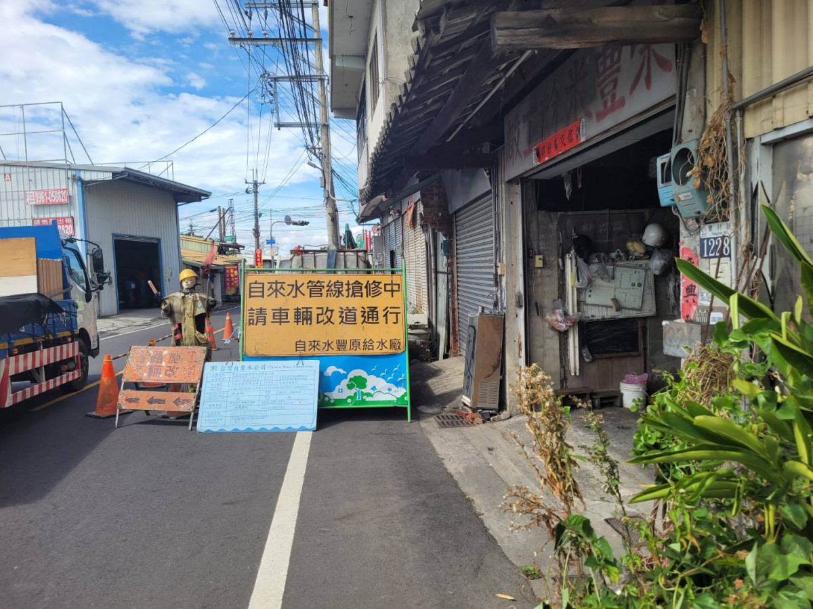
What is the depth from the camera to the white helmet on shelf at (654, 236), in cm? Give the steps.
Opposite edges: (642, 236), (667, 236)
Real size parallel to the image plane ~ 28.5 cm
Apparent size = 667 - 642 = 25 px
Focal length ~ 580 px
Depth = focal length * real size / apparent size = 580 * 28.5 / 25 = 661.2 cm
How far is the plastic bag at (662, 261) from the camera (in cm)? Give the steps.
Opposite edges: (661, 248), (661, 275)
Real size parallel to the image plane ~ 31.6 cm
Apparent size = 275 - 248 = 27 px
Depth = focal length * real size / apparent size = 580 * 31.6 / 27 = 678.8 cm
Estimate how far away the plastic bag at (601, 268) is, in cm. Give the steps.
Opposite edges: (601, 253), (601, 281)
Real size parallel to the image plane ~ 33.7 cm
Apparent size = 281 - 253 = 28 px
Depth = focal length * real size / apparent size = 580 * 33.7 / 28 = 698.1 cm
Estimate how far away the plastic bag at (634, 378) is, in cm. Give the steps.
Opposite edges: (621, 381), (647, 383)
Real size parallel to the image plane ~ 31.0 cm
Apparent size = sqrt((647 - 621)**2 + (383 - 381)**2) = 26 px
Depth = focal length * real size / apparent size = 580 * 31.0 / 26 = 691.5 cm
